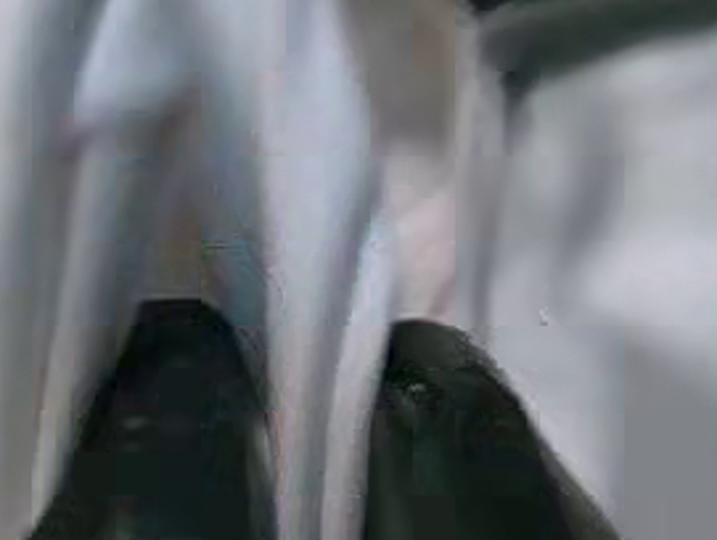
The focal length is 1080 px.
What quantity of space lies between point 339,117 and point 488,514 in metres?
0.03

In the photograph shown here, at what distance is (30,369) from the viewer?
0.08m

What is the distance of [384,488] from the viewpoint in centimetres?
7.2

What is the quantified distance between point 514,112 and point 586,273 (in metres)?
0.05

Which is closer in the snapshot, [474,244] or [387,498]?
[387,498]

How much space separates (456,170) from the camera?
0.688ft

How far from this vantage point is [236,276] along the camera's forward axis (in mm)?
80

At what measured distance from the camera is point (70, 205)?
78 millimetres

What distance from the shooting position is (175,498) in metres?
0.07

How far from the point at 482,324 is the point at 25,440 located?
13.7 cm

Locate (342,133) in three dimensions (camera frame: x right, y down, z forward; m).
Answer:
(-0.001, -0.010, 0.084)

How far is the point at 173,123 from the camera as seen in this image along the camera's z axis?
82 mm

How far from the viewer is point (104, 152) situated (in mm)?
80

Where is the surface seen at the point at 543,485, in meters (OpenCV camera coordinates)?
(0.012, 0.014, 0.070)

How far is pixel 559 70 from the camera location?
22.8 centimetres

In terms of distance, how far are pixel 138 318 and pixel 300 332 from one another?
14 mm

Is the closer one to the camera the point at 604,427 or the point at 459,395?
the point at 459,395

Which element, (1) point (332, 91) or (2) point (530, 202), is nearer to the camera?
(1) point (332, 91)

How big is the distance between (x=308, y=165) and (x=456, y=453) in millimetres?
24

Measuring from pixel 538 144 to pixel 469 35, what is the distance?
2.6 centimetres

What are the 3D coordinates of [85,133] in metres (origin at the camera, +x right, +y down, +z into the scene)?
(-0.021, -0.010, 0.080)
